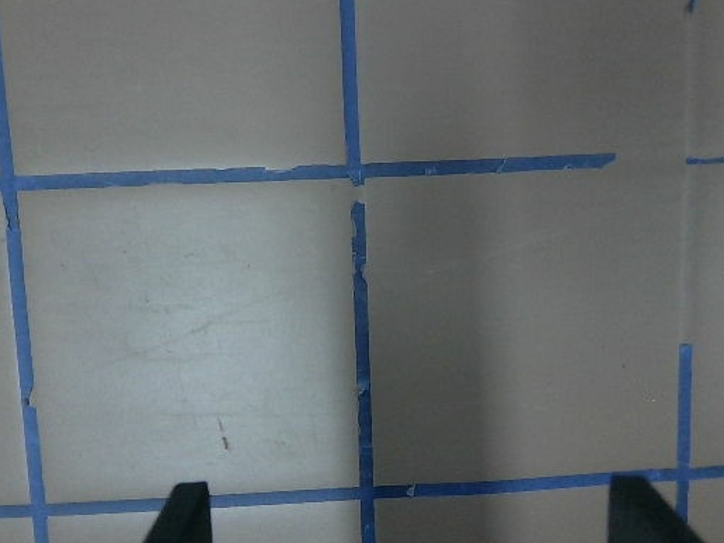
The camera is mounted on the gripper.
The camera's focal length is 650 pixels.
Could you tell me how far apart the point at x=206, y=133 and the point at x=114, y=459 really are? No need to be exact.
25 centimeters
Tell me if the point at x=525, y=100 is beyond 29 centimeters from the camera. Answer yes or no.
Yes
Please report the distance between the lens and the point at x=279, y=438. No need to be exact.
48 centimeters
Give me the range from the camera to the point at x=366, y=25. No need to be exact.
45 centimeters
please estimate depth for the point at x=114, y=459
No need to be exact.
48 centimeters
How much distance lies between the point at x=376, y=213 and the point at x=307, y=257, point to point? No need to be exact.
6 centimeters
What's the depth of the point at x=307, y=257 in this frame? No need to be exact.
47 centimeters
